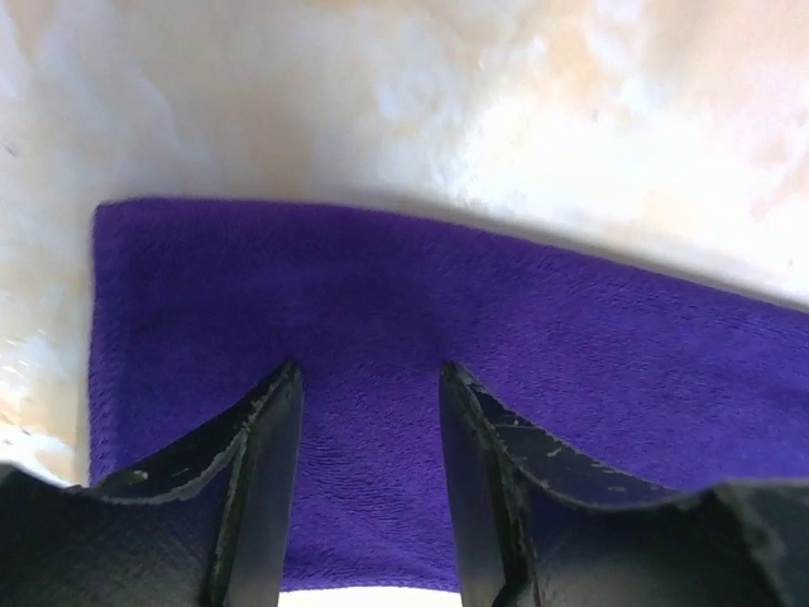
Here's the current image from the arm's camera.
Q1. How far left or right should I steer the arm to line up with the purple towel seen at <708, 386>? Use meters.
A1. Looks like 0.111 m to the right.

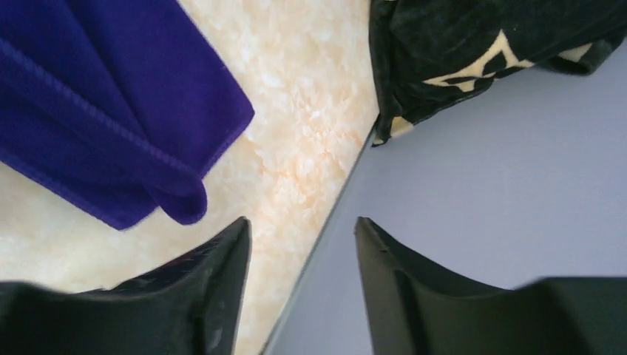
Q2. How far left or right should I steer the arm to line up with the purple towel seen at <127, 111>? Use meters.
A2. Looks like 0.113 m to the left.

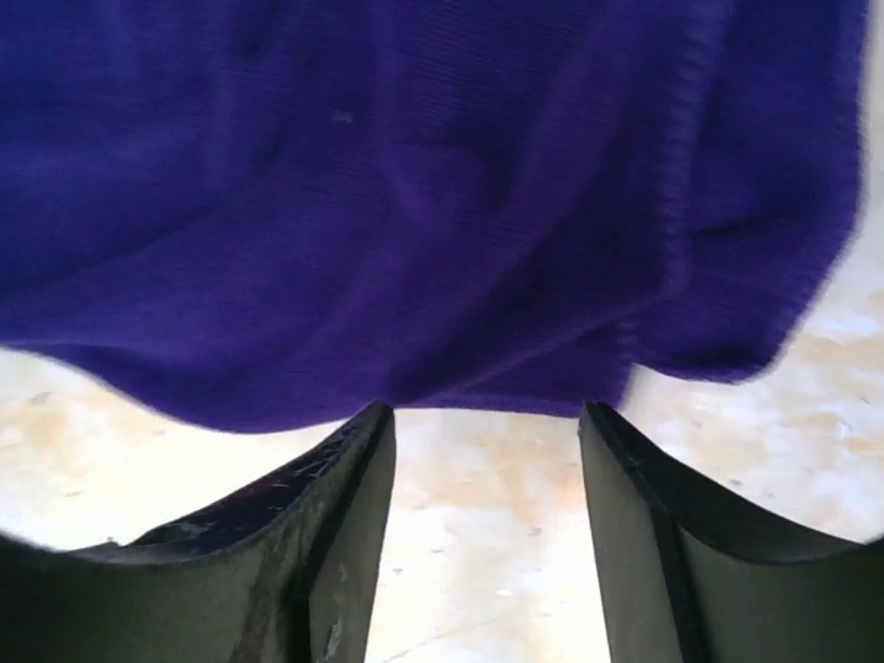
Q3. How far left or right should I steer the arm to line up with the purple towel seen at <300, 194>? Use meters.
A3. Looks like 0.049 m to the left.

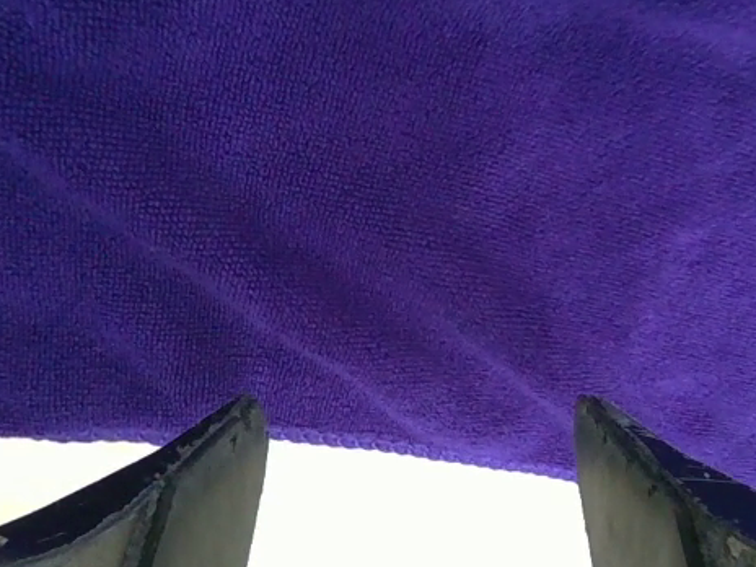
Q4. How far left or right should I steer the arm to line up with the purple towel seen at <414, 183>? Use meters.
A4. Looks like 0.001 m to the left.

